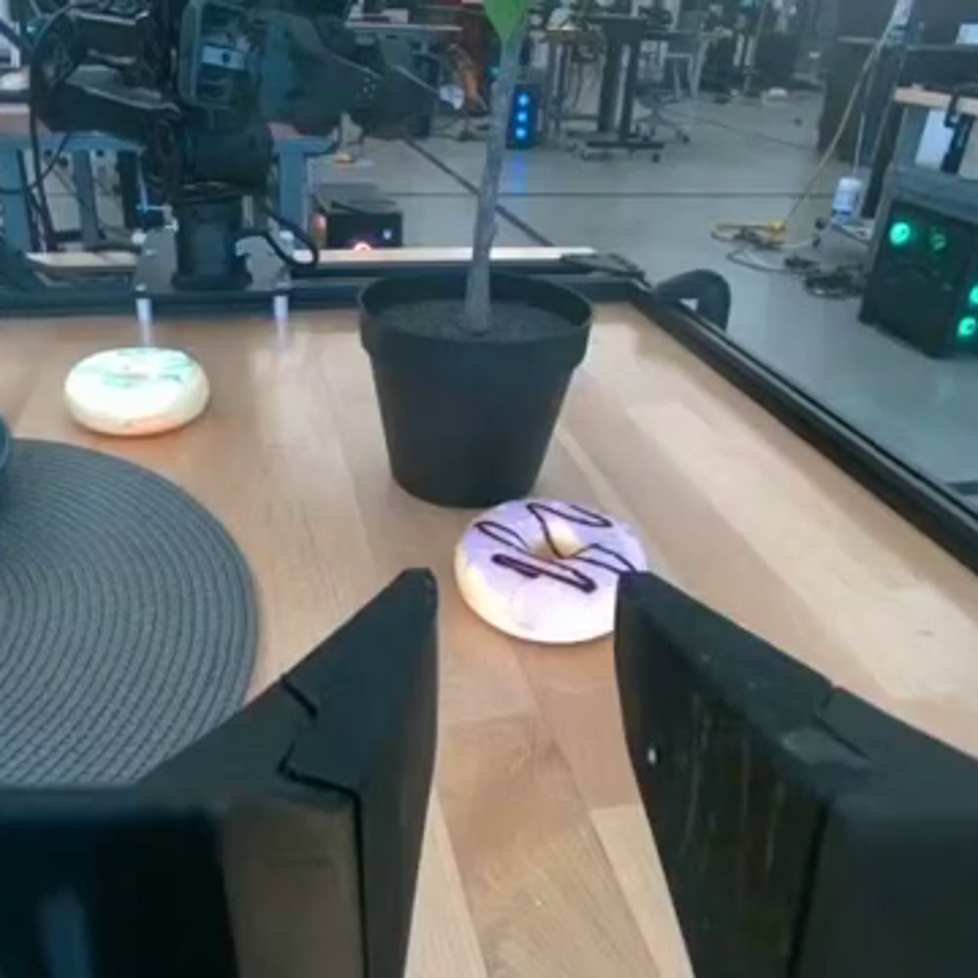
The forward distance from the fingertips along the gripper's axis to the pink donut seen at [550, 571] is 23.0 centimeters.
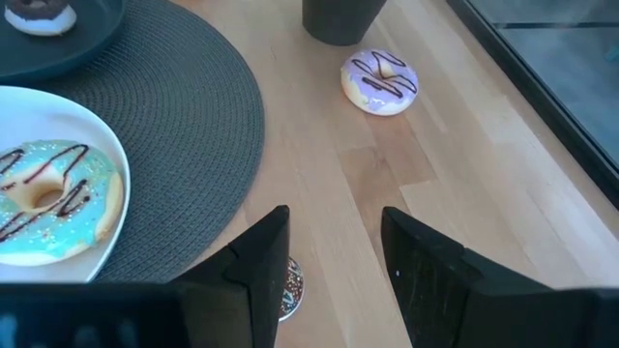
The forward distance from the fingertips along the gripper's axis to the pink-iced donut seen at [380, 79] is 24.0 centimeters.
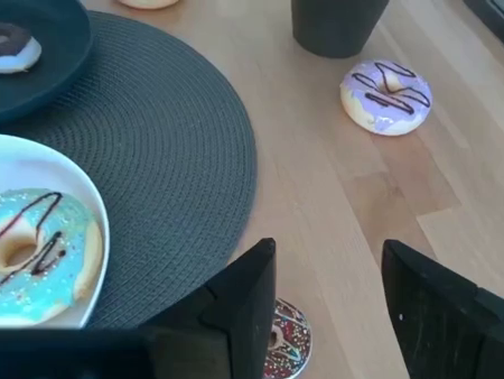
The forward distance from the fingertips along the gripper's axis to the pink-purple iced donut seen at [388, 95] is 23.4 centimeters.
